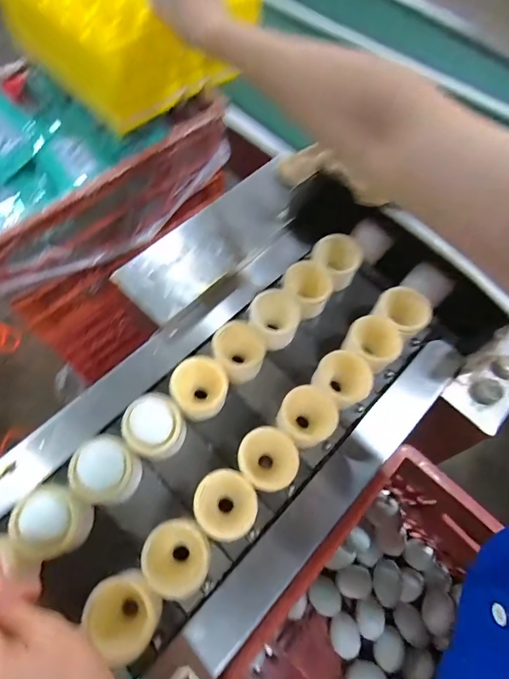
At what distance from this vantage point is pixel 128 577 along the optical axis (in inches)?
13.07

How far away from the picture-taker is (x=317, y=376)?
18.03 inches

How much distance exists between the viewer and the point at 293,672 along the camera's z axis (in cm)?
54.5

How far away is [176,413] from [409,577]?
47.3cm

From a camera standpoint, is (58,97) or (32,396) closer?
(58,97)

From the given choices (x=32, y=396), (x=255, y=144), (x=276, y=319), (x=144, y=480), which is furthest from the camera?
(x=32, y=396)

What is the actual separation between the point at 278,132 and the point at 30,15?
48.0cm

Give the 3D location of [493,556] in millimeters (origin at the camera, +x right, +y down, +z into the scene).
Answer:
(160, 145, 251)

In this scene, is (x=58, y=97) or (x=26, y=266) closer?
(x=26, y=266)

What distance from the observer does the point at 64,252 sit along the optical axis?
1.944 feet

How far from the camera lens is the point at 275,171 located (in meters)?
0.594

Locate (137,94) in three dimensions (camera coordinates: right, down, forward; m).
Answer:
(-0.192, -0.403, 0.628)

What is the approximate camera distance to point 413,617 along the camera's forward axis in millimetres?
558

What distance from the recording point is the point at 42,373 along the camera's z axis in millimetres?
1404

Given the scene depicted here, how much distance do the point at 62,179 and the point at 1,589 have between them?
58.9 centimetres

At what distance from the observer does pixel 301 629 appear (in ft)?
1.838

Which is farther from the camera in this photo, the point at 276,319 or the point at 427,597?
the point at 427,597

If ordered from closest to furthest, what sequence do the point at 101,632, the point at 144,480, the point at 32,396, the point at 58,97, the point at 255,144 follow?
the point at 101,632 → the point at 144,480 → the point at 58,97 → the point at 255,144 → the point at 32,396

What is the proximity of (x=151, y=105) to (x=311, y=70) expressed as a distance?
0.360m

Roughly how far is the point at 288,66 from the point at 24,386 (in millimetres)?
1390

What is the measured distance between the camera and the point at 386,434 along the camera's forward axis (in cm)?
68.5

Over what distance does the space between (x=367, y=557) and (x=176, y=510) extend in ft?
1.150

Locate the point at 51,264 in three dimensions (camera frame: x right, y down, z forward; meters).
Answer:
(-0.316, -0.116, 0.587)
